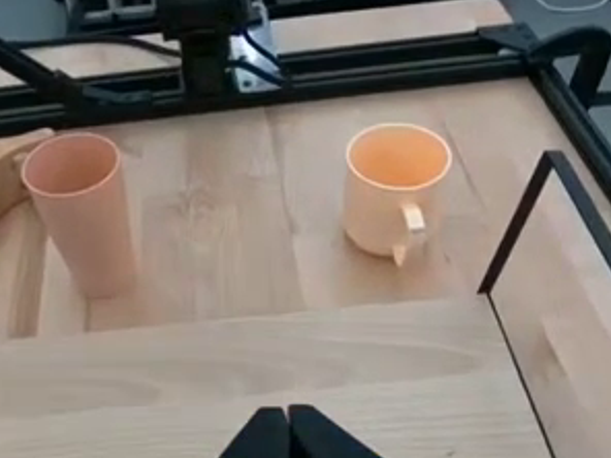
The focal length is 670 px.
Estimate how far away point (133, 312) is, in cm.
58.8
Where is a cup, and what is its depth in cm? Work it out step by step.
Pixel: (401, 159)
Edges: (371, 253), (408, 124)
Span in the image = √((408 - 371)² + (253 - 124)²) = 134 px
Physical span ≈ 11.4 cm
Depth = focal length · physical span / span in the image = 670 · 11.4 / 134 = 57.0 cm
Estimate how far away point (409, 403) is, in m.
0.460
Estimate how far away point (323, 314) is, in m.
0.514
